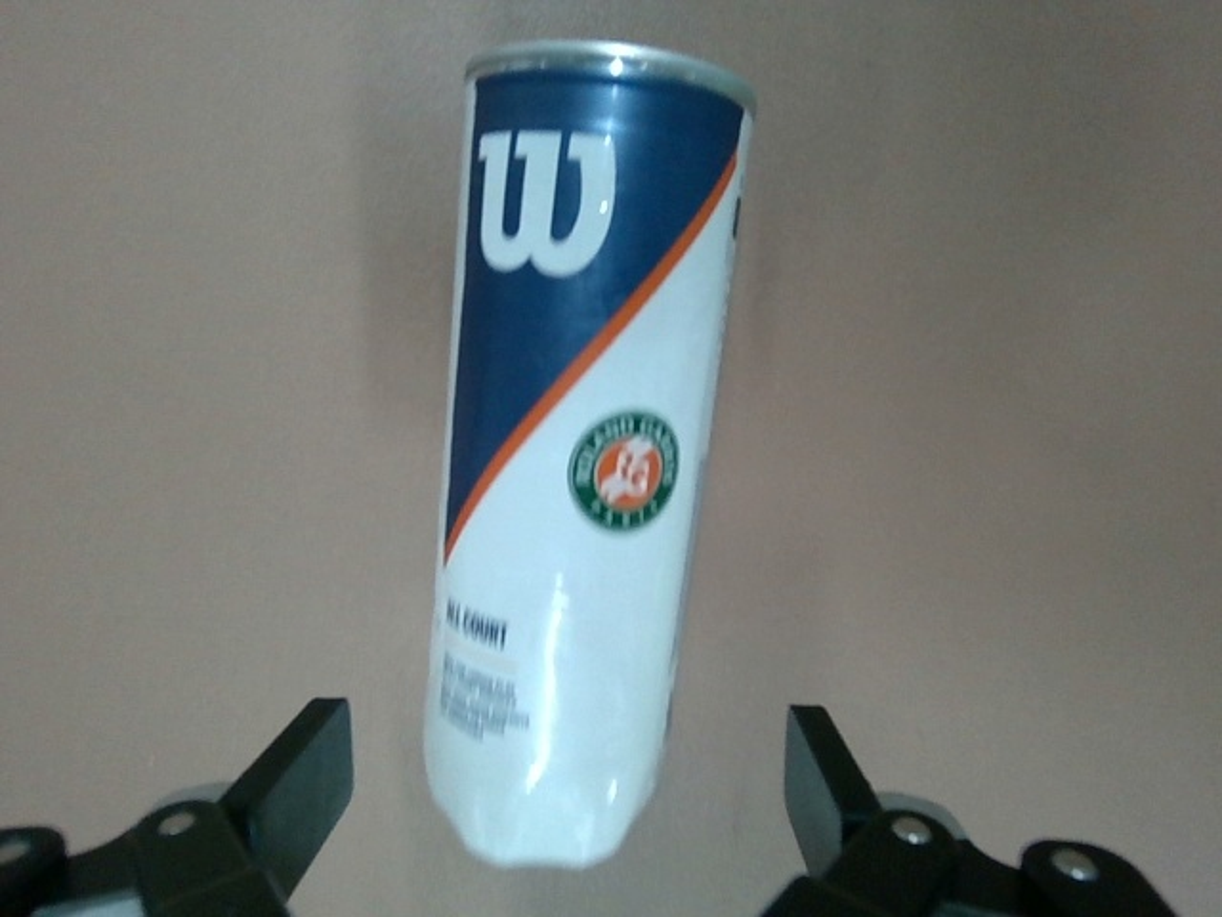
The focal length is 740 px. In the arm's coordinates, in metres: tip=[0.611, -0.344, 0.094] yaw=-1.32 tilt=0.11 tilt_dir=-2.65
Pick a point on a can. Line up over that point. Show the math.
Can: pixel (604, 148)
Spot straight below the gripper: (573, 693)
Error right in the picture ~ 0.011 m
Error up in the picture ~ 0.129 m
Picture right, in the arm's axes = (cos(yaw), sin(yaw)) = (cos(-1.32), sin(-1.32)) = (0.248, -0.969)
Picture up, in the arm's axes = (-sin(yaw), cos(yaw)) = (0.969, 0.248)
Move = error right * picture right + error up * picture up = 0.011 * (0.248, -0.969) + 0.129 * (0.969, 0.248) = (0.128, 0.021) m
Target = tip + move = (0.611, -0.344) + (0.128, 0.021) = (0.739, -0.323) m
Distance to move = sqrt(0.128**2 + 0.021**2) = 0.130 m
Lined up already (within 0.02 m)? 0.130 >= 0.02, so no
